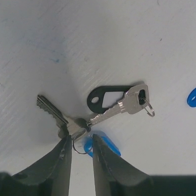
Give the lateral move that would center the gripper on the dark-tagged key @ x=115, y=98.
Right by 2.5 cm
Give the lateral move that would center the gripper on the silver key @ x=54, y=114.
Left by 1.9 cm
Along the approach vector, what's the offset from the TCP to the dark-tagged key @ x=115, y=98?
2.0 cm
